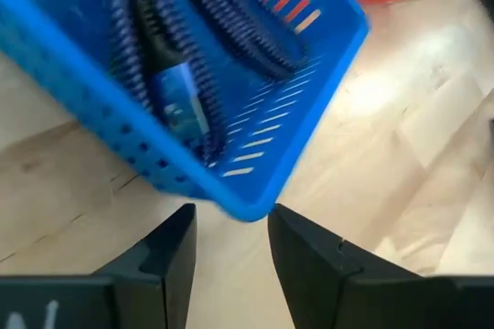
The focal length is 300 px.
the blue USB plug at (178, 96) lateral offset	19 mm left.
